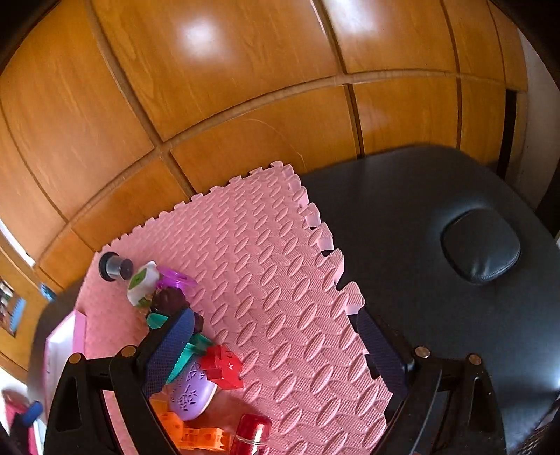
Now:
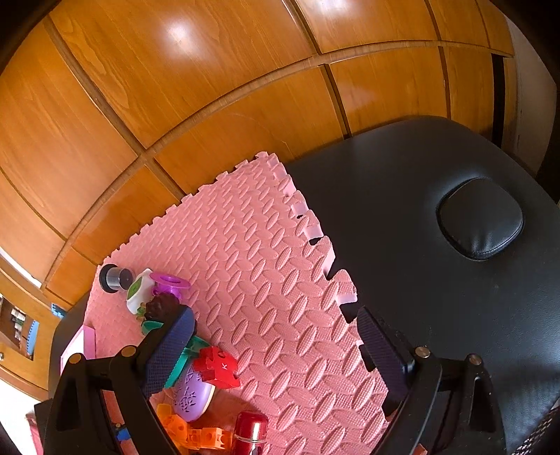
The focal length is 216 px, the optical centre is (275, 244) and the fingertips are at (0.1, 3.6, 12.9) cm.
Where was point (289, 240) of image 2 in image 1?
[302, 249]
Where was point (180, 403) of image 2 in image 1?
[178, 400]
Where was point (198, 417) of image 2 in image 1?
[196, 416]
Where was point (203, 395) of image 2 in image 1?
[204, 394]
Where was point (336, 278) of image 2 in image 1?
[346, 289]
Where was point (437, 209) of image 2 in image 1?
[442, 234]
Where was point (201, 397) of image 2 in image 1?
[202, 396]
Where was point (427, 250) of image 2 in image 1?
[430, 271]
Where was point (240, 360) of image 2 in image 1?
[244, 361]
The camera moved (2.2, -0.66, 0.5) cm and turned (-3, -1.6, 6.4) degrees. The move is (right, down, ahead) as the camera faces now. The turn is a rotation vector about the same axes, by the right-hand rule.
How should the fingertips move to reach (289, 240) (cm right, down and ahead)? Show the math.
In image 1: (302, 249)
Lens distortion: small
Without the rotation = (302, 249) rotated by (3, 1.6, -6.4) degrees = (308, 234)
Parallax in x = 308 − 289 = 19 px
Pixels from centre = 308 − 275 = 33 px
Depth = (focal length × move right − pixels from centre × move ahead) / parallax = (216 × 2.2 − 33 × 0.5) / 19 = (475.2 − 16.5) / 19 = 458.7 / 19 = 24.1 cm
Right of the camera = (x − centre x) × depth / focal length = (289 − 275) × 24.1 / 216 = 1.6 cm
Down from the camera = (y − centre y) × depth / focal length = (240 − 244) × 24.1 / 216 = -0.4 cm
From the fingertips = (right, down, depth) − fingertips = (1.6, -0.4, 24.1) − (0.1, 3.6, 12.9) = (1.5, -4.0, 11.2) cm
Between the fingers? no
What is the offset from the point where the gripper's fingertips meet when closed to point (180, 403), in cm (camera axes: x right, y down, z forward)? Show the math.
In image 1: (178, 400)
Lens distortion: too large to triangulate
Depth ≈ 14.7 cm
Right of the camera ≈ -9.0 cm
Down from the camera ≈ 14.9 cm
From the fingertips = (right, down, depth) − fingertips = (-9.0, 14.9, 14.7) − (0.1, 3.6, 12.9) = (-9.1, 11.3, 1.8) cm
Between the fingers? no
